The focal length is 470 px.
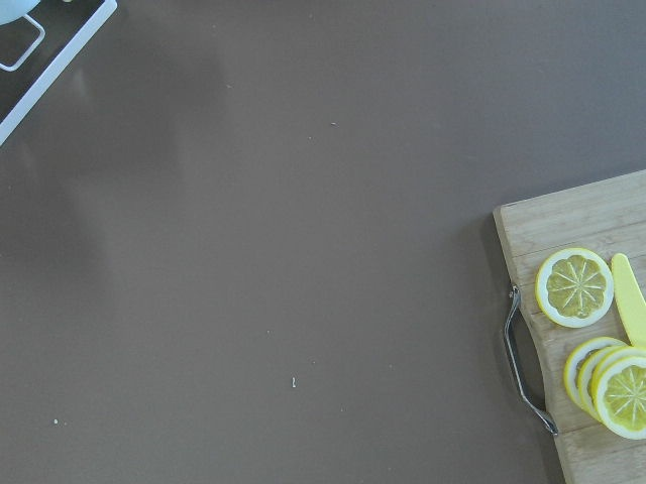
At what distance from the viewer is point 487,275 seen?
0.36 m

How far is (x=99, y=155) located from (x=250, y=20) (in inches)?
6.44

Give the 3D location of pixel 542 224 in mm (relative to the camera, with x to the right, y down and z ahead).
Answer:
(163, -15, 350)

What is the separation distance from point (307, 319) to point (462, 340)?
121 millimetres

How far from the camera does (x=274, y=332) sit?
362 mm

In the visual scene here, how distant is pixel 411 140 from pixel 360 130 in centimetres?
4.1

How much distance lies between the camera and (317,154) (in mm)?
373

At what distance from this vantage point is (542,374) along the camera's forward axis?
34.9 cm

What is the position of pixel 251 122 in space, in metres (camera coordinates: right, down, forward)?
(-0.057, -0.098, 0.375)

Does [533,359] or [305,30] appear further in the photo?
[305,30]

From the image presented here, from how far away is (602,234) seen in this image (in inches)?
13.75

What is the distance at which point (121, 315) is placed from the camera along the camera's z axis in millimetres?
364

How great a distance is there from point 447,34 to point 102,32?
11.05 inches

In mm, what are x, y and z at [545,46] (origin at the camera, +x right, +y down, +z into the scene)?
(180, -161, 380)

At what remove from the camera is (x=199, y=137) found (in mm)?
374

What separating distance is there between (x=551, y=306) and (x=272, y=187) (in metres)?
0.23

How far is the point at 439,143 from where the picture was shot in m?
0.37

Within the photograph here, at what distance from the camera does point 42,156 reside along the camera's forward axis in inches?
14.72

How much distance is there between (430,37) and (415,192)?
0.13 m
